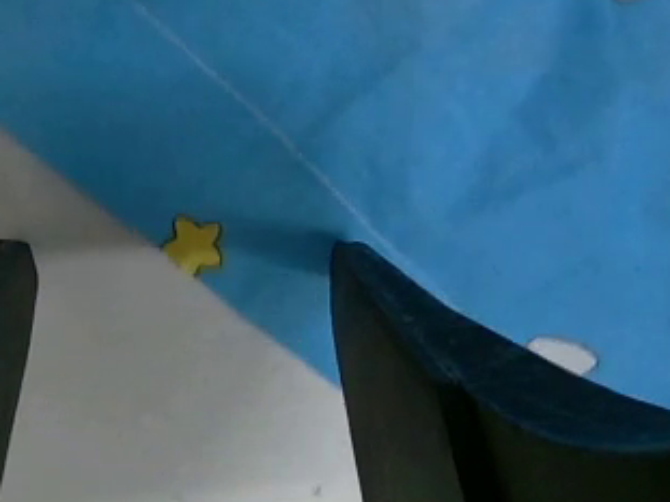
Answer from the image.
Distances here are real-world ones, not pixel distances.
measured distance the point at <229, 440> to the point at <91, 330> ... 4.0 cm
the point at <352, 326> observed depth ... 12.8 cm
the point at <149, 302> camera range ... 15.6 cm
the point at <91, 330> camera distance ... 15.7 cm
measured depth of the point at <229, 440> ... 17.8 cm
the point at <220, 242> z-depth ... 15.2 cm
